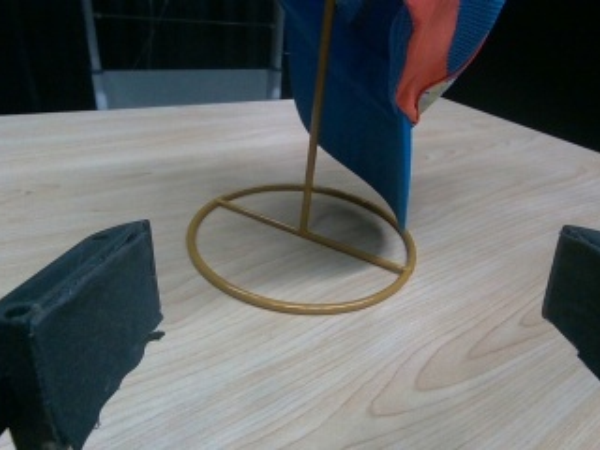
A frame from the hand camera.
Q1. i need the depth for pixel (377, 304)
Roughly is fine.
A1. Around 23 cm

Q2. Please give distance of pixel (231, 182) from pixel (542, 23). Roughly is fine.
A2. Around 132 cm

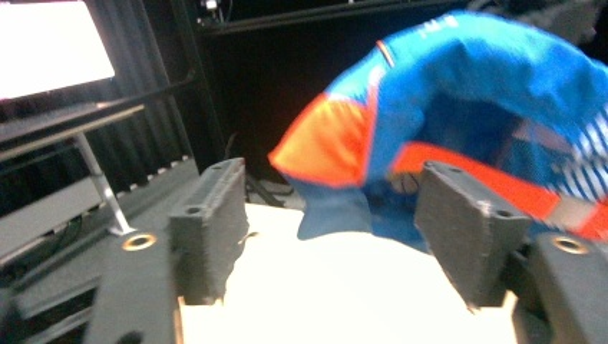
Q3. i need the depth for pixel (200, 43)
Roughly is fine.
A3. Around 137 cm

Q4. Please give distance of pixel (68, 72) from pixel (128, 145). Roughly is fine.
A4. Around 82 cm

